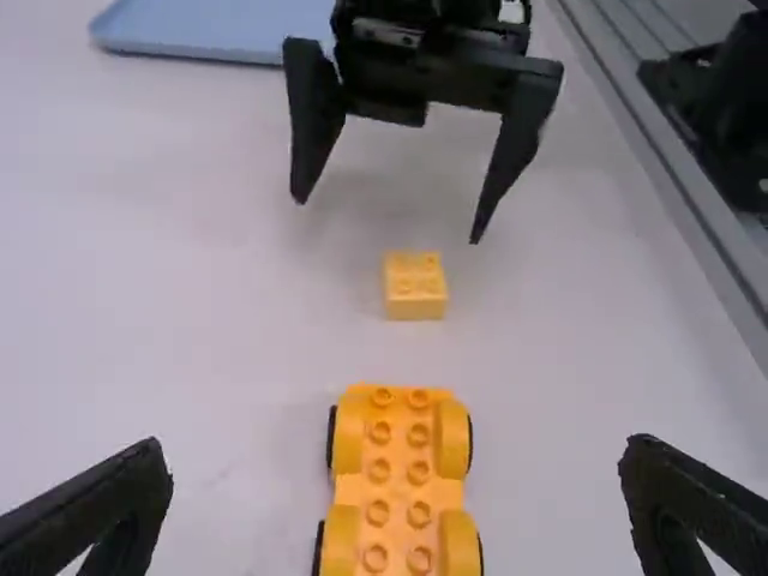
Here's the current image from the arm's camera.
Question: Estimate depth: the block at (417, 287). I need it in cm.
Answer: about 25.6cm

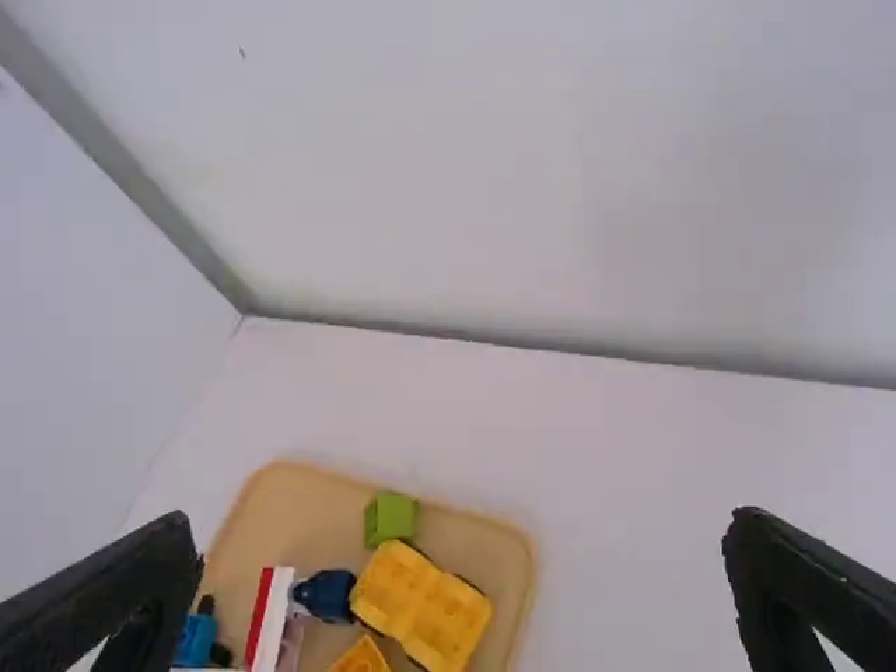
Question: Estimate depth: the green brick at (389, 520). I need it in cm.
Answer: about 41.6cm

